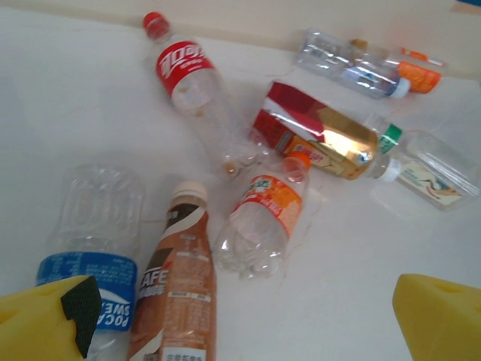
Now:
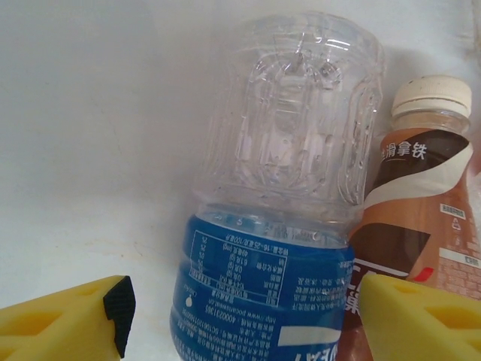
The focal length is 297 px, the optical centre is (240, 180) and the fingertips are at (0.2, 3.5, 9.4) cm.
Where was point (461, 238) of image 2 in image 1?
[189, 246]
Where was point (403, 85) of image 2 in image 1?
[176, 185]
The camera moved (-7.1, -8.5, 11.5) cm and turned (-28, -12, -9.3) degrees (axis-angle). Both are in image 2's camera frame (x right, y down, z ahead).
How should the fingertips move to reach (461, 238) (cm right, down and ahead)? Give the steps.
Match in image 1: (189, 246)
Lens distortion: small
Without the rotation = (189, 246) rotated by (28, 12, 9.3) degrees = (254, 94)
Disparity in x = 254 - 461 = -207 px
Pixels from centre = 254 - 240 = 14 px
Depth = (focal length * move right - pixels from centre * move ahead) / disparity = (297 * (-7.1) - 14 * 11.5) / (-207) = (-2108.7 - 161) / (-207) = -2269.7 / (-207) = 11.0 cm
Right of the camera = (x - centre x) * depth / focal length = (461 - 240) * 11.0 / 297 = 8.2 cm
Down from the camera = (y - centre y) * depth / focal length = (238 - 180) * 11.0 / 297 = 2.1 cm
Offset = (right, down, depth) - fingertips = (8.2, 2.1, 11.0) - (0.2, 3.5, 9.4) = (8.0, -1.4, 1.6) cm
Is that point where the fingertips would close? no
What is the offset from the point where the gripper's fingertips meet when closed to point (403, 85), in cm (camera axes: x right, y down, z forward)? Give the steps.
Match in image 1: (176, 185)
Lens distortion: small
Without the rotation = (176, 185) rotated by (28, 12, 9.3) degrees = (249, 24)
Disparity in x = 249 - 403 = -154 px
Pixels from centre = 249 - 240 = 9 px
Depth = (focal length * move right - pixels from centre * move ahead) / disparity = (297 * (-7.1) - 9 * 11.5) / (-154) = (-2108.7 - 103.5) / (-154) = -2212.2 / (-154) = 14.4 cm
Right of the camera = (x - centre x) * depth / focal length = (403 - 240) * 14.4 / 297 = 7.9 cm
Down from the camera = (y - centre y) * depth / focal length = (85 - 180) * 14.4 / 297 = -4.6 cm
Offset = (right, down, depth) - fingertips = (7.9, -4.6, 14.4) - (0.2, 3.5, 9.4) = (7.7, -8.1, 5.0) cm
Is that point where the fingertips would close? no
